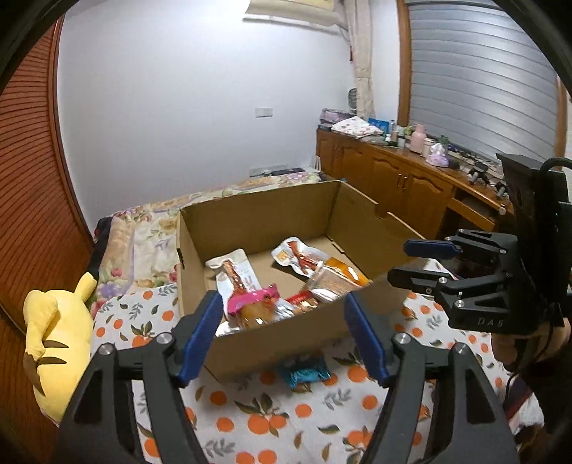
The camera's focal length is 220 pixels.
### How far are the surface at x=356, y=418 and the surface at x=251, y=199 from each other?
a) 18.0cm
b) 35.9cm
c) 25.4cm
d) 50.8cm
b) 35.9cm

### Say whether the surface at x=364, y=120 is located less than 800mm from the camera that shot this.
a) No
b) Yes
a) No

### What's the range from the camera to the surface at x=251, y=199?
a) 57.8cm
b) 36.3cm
b) 36.3cm

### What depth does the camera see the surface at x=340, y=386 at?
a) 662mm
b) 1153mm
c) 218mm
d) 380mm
c) 218mm

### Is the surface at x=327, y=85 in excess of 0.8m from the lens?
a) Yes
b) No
a) Yes

